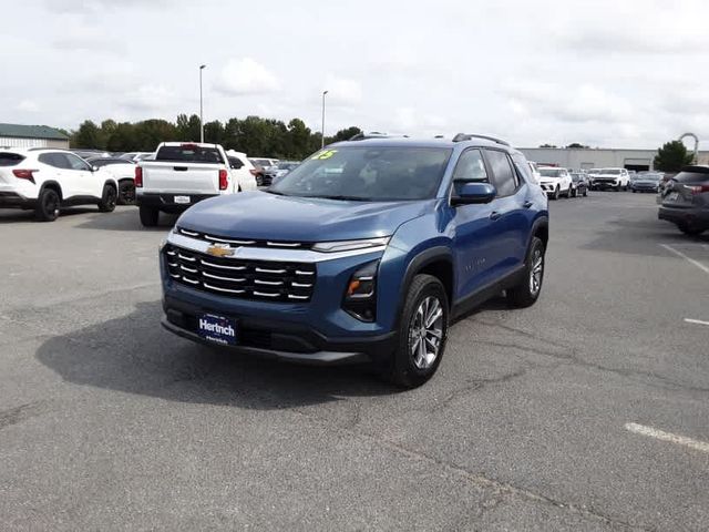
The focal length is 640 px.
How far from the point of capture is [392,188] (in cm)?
506

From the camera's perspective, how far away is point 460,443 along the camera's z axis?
3.70 metres

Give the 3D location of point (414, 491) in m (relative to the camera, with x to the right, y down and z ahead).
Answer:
(0.30, 1.11, 3.17)

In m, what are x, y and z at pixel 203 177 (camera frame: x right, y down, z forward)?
(-3.08, -1.79, 13.09)

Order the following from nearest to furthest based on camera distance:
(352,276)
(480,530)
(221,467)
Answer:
(480,530) < (221,467) < (352,276)

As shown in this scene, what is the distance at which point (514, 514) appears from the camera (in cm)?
298

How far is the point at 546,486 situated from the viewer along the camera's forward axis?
3244 millimetres

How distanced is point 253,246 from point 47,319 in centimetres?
314

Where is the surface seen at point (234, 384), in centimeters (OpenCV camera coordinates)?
(-84, 83, 452)

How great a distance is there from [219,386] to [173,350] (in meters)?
0.92

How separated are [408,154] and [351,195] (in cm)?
75

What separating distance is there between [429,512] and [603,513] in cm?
82

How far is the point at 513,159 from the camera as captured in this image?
6832 millimetres

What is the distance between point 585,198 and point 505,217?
99.0 feet

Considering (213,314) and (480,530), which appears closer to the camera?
(480,530)

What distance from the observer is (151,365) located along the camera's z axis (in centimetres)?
488

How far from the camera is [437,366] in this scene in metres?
4.75

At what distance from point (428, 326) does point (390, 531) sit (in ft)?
6.46

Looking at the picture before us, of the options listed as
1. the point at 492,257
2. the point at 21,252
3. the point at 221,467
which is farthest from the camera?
the point at 21,252

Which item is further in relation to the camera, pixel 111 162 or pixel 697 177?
pixel 111 162

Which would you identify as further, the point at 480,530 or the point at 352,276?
the point at 352,276

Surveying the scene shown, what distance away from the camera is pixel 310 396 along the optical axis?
437 cm

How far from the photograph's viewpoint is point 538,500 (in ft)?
10.2
